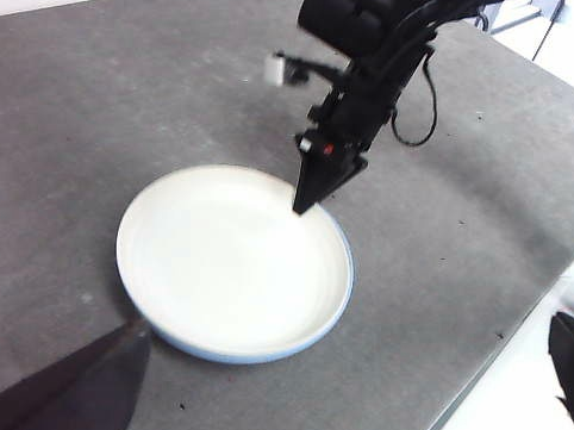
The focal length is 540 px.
Right now, the white plate seen at (241, 280) is 16 inches from the gripper tips.
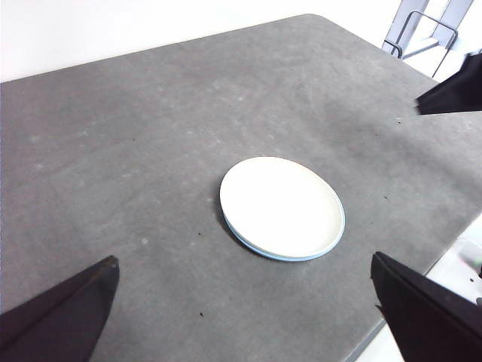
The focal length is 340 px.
Right now, the white plate seen at (282, 210) is 17 inches from the gripper tips.
